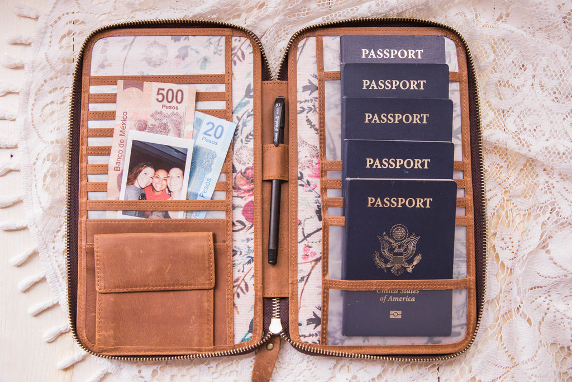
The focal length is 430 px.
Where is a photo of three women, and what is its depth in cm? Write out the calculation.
Position in the image: (153, 188)
Opposite edges: (125, 187), (182, 188)
Size in the image = sqrt((182 - 125)^2 + (188 - 187)^2) = 57 px
Physical size ≈ 4.5 cm
Distance from the camera = focal length * physical size / size in the image = 430 * 4.5 / 57 = 33.9 cm
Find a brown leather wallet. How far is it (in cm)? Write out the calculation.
Position in the image: (233, 236)
Opposite edges: (70, 202), (481, 199)
Size in the image = sqrt((481 - 70)^2 + (202 - 199)^2) = 411 px
Physical size ≈ 33.1 cm
Distance from the camera = focal length * physical size / size in the image = 430 * 33.1 / 411 = 34.6 cm
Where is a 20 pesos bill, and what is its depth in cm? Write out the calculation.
Position in the image: (208, 156)
Opposite edges: (195, 218), (215, 117)
Size in the image = sqrt((215 - 195)^2 + (218 - 117)^2) = 103 px
Physical size ≈ 8.3 cm
Distance from the camera = focal length * physical size / size in the image = 430 * 8.3 / 103 = 34.7 cm
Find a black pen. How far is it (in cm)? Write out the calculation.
Position in the image: (276, 183)
Opposite edges: (272, 263), (280, 95)
Size in the image = sqrt((280 - 272)^2 + (263 - 95)^2) = 168 px
Physical size ≈ 13.4 cm
Distance from the camera = focal length * physical size / size in the image = 430 * 13.4 / 168 = 34.3 cm
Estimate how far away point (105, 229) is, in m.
0.337
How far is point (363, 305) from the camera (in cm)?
33.4
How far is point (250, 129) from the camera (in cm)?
34.8
